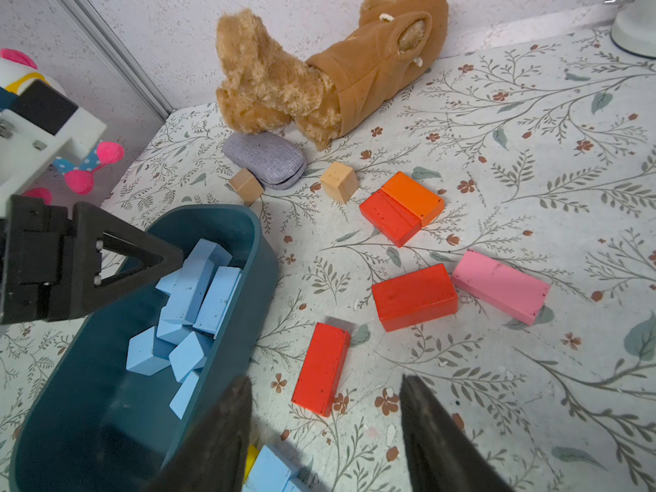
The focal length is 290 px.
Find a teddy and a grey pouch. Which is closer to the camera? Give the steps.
Teddy: pixel (328, 91), depth ≈ 32.8 cm
Grey pouch: pixel (262, 152), depth ≈ 37.4 cm
Depths: 32.8 < 37.4
Closer to the camera: teddy
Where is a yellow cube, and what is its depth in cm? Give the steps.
Location: (339, 180)
Edges: (326, 170), (354, 193)
Apparent size = sqrt((354 - 326)^2 + (193 - 170)^2) = 36 px
Physical size ≈ 4.0 cm
Depth = focal length * physical size / apparent size = 290 * 4.0 / 36 = 32.2 cm
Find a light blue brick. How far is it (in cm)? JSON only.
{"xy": [148, 350], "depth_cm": 27.6}
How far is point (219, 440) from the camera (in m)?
0.068
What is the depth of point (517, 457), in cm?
17.6
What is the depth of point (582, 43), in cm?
34.0
